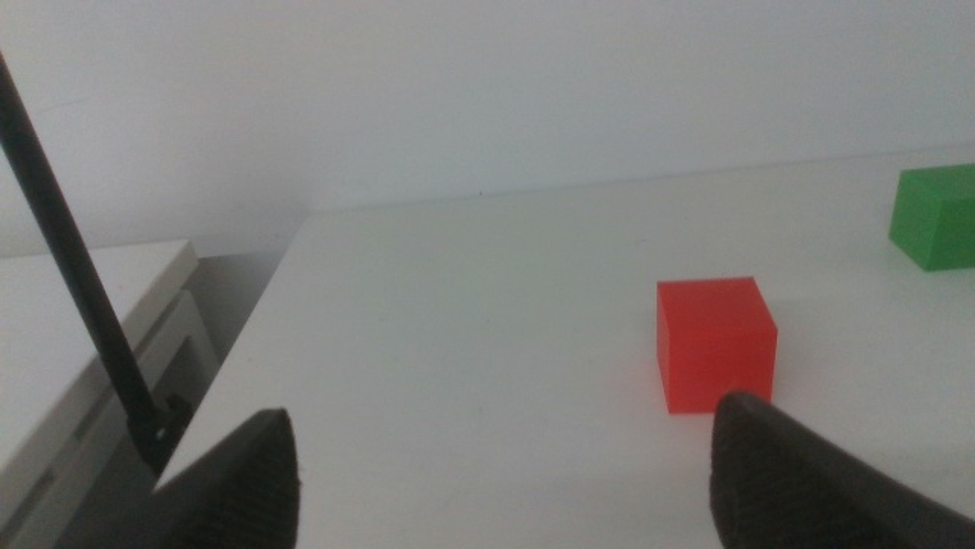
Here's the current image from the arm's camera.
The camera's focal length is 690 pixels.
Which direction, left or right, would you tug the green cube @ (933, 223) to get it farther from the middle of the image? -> right
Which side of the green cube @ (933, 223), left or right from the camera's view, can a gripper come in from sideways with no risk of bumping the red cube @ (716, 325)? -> right
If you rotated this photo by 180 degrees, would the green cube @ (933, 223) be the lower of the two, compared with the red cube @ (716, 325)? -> yes
